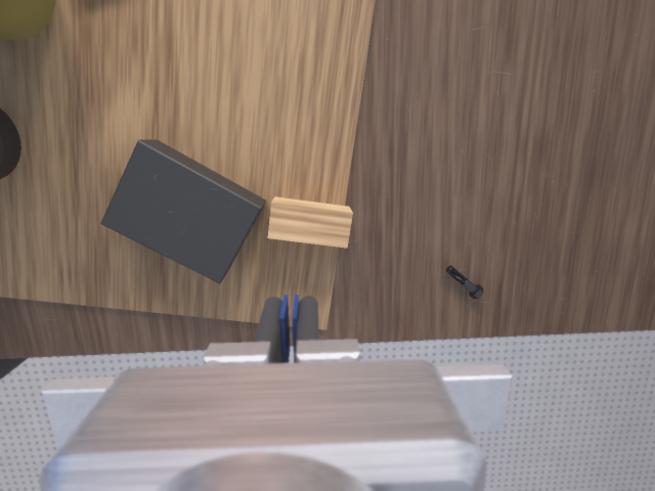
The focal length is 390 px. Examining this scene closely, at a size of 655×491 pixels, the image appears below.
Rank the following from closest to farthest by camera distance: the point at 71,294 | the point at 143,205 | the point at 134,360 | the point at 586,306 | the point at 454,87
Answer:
the point at 143,205 → the point at 454,87 → the point at 71,294 → the point at 586,306 → the point at 134,360

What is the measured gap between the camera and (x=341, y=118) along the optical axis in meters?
0.252

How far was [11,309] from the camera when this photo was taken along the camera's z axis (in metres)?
0.280

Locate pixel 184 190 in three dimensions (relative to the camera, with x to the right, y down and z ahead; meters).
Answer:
(-0.084, -0.032, 0.231)

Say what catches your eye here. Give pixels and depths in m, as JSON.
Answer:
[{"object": "block", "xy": [182, 209], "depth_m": 0.233}, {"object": "bolt", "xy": [466, 282], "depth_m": 0.281}]

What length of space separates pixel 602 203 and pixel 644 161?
0.038 metres

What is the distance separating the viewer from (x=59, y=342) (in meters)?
0.288

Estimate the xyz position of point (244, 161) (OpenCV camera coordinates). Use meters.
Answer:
(-0.054, -0.055, 0.257)

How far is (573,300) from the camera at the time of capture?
29.7 centimetres

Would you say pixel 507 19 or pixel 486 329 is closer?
pixel 507 19

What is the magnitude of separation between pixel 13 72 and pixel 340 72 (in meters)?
0.197

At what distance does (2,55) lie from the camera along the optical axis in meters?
0.235

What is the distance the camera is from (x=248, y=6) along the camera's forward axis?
0.233 metres

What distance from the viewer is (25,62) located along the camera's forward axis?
0.236 metres

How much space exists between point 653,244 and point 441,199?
0.163 m

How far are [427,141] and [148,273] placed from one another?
0.211 m

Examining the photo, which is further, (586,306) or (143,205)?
(586,306)

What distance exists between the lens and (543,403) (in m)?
1.241
